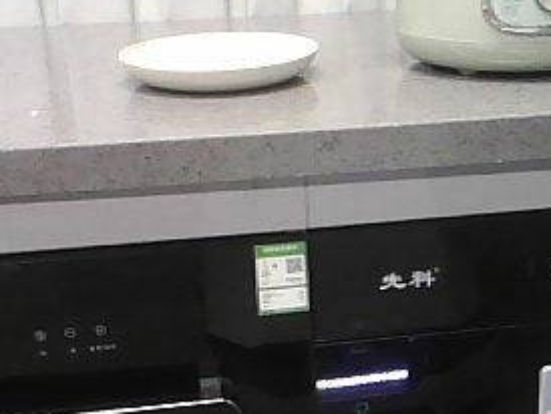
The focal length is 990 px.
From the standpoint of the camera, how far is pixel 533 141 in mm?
826

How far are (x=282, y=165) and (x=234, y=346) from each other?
6.84 inches

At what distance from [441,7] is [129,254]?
14.62 inches

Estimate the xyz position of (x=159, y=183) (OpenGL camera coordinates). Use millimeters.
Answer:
(-93, 18, -815)

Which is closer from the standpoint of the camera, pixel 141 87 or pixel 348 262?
pixel 348 262

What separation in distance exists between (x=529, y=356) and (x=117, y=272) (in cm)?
38.3

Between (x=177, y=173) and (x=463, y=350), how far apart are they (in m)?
0.310

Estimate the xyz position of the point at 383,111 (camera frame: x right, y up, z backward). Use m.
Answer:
(0.093, 0.082, -0.859)

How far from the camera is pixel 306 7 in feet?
4.677

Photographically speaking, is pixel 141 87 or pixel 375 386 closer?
pixel 375 386

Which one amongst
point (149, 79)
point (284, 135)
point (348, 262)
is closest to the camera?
point (284, 135)

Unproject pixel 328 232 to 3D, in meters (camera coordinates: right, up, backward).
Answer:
(0.046, -0.022, -0.852)

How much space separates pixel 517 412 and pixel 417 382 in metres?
0.107

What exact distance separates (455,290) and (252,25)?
59.1 centimetres

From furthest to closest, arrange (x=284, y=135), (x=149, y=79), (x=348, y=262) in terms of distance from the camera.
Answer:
1. (x=149, y=79)
2. (x=348, y=262)
3. (x=284, y=135)

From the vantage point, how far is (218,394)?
0.880 m

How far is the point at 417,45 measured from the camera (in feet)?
3.216

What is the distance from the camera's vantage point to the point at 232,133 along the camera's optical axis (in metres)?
0.811

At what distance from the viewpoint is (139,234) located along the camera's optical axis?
83.4 centimetres

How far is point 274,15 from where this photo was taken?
4.642 feet

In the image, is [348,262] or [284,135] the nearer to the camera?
[284,135]

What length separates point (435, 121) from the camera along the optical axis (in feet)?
2.679

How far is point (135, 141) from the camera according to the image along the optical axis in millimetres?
804
